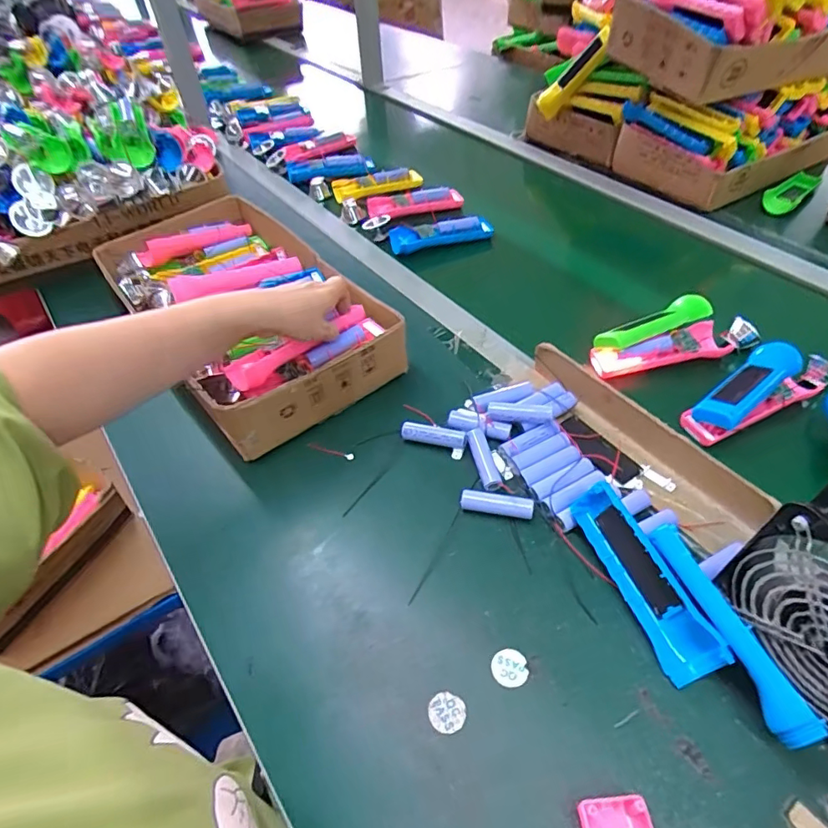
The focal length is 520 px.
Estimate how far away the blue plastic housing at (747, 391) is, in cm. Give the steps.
Edge pixels: (700, 423), (793, 345)
True size ≈ 12.7 cm
Size in pixels = √((793 - 700)² + (423 - 345)²) = 121 px
Depth = focal length × true size / size in pixels = 520 × 12.7 / 121 = 54.6 cm
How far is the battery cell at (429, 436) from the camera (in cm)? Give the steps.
Edge pixels: (400, 430), (466, 441)
True size ≈ 6.9 cm
Size in pixels = √((466 - 400)² + (441 - 430)²) = 67 px
Depth = focal length × true size / size in pixels = 520 × 6.9 / 67 = 53.6 cm
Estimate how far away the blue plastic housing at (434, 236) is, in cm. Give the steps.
Edge pixels: (389, 243), (491, 224)
True size ≈ 15.6 cm
Size in pixels = √((491 - 389)² + (243 - 224)²) = 104 px
Depth = focal length × true size / size in pixels = 520 × 15.6 / 104 = 78.0 cm
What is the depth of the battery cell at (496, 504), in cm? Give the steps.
Edge pixels: (460, 498), (534, 509)
True size ≈ 6.9 cm
Size in pixels = √((534 - 460)² + (509 - 498)²) = 75 px
Depth = focal length × true size / size in pixels = 520 × 6.9 / 75 = 47.8 cm
